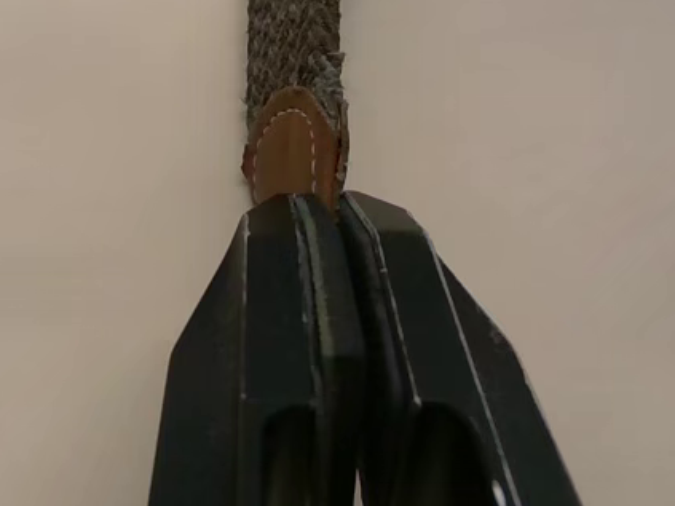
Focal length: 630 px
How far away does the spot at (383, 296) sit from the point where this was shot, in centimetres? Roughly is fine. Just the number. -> 7
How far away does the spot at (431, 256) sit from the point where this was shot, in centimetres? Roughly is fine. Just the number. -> 7
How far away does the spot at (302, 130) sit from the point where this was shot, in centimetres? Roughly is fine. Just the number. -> 10
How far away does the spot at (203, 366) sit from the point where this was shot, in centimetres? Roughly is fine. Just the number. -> 6
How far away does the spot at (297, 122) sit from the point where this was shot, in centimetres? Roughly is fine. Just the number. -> 10
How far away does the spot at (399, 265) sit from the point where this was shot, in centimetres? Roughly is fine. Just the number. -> 7
